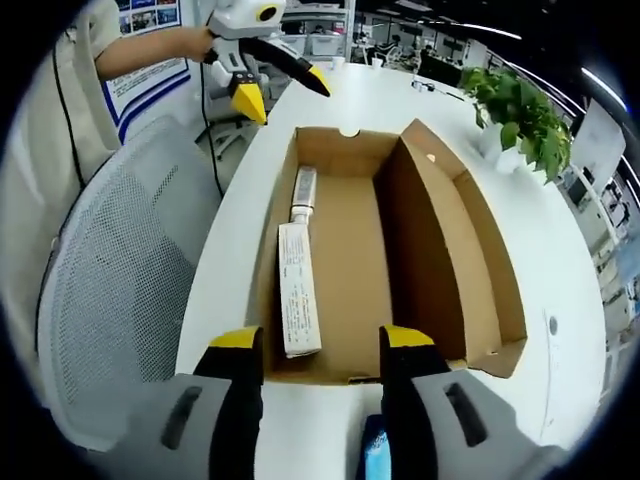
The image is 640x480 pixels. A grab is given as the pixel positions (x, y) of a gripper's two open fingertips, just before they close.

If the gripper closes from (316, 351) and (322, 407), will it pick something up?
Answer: Yes

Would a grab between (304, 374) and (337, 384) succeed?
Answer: No

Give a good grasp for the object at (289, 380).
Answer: [[321, 363], [321, 395]]

